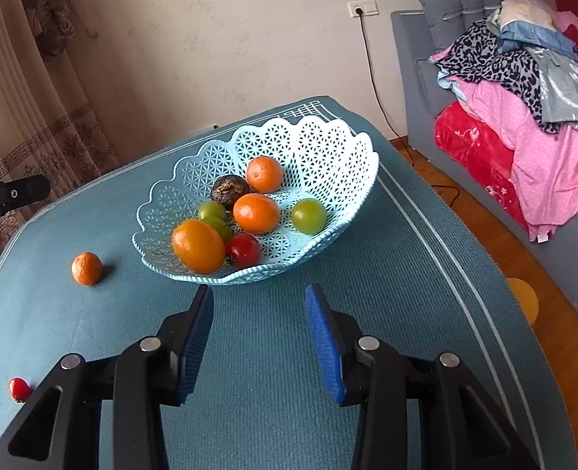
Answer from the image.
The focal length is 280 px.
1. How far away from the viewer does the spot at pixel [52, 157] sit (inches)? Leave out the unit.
28.7
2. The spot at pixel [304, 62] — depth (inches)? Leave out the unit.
49.1
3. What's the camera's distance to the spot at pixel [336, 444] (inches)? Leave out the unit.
4.7
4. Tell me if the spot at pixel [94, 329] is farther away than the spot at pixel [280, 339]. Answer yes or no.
Yes.
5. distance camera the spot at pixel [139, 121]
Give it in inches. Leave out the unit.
48.7
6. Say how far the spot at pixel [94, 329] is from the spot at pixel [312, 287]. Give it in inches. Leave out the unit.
9.0
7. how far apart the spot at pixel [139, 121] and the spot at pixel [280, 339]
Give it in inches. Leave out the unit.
58.3
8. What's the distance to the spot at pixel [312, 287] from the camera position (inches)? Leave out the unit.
4.7
